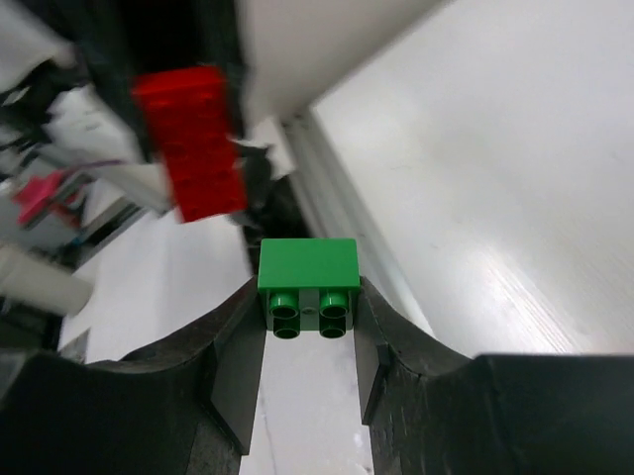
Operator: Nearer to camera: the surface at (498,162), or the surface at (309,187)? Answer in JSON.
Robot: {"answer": "surface at (498,162)"}
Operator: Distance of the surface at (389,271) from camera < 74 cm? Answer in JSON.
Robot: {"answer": true}
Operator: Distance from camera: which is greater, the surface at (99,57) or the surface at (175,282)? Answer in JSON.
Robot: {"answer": "surface at (175,282)"}
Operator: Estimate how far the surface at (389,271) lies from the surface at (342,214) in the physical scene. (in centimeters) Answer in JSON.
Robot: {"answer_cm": 12.3}
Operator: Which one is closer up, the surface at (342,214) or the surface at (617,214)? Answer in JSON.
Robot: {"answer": "surface at (617,214)"}
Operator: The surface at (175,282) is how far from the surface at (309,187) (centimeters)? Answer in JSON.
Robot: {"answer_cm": 28.5}
